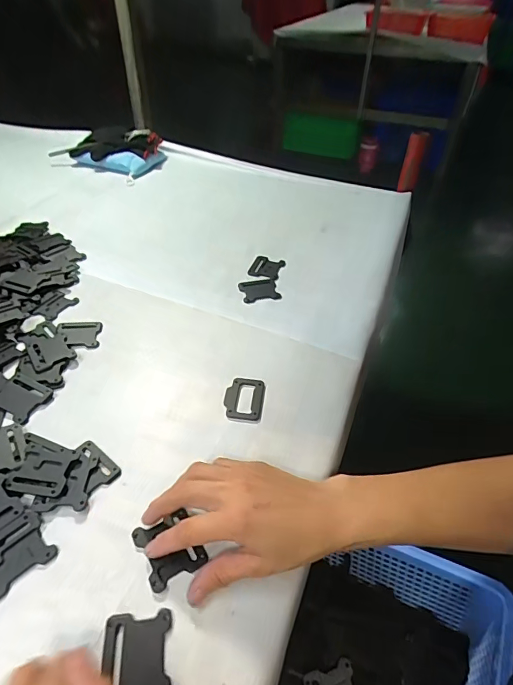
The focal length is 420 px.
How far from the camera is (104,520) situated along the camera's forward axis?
340mm

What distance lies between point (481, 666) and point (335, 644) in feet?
0.40

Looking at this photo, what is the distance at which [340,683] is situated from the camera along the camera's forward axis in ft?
1.18

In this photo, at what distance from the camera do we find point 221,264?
0.65 metres

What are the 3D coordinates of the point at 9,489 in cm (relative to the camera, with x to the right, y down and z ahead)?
(-20.3, 12.1, 34.6)

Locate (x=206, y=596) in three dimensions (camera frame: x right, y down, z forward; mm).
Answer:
(-36, 180, 297)

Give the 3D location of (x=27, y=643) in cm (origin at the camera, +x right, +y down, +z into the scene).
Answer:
(-15.2, 20.0, 27.9)

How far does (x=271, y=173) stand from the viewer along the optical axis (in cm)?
91.0

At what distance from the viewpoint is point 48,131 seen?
1.09m

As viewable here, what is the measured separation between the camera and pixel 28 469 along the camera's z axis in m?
0.36

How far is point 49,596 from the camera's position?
0.983ft

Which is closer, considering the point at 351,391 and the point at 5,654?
the point at 5,654

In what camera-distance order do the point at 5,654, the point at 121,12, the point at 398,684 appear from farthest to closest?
the point at 121,12 > the point at 398,684 > the point at 5,654

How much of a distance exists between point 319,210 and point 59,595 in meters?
0.66

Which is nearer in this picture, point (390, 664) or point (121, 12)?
point (390, 664)

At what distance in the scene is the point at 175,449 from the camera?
0.39 meters

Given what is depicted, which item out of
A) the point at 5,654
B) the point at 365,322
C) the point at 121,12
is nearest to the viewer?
the point at 5,654

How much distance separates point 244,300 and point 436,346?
3.313 ft

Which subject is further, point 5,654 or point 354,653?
point 354,653

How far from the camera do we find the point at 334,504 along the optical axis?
29.8 cm

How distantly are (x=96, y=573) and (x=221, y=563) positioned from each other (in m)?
0.10

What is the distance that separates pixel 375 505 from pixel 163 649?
0.17 meters
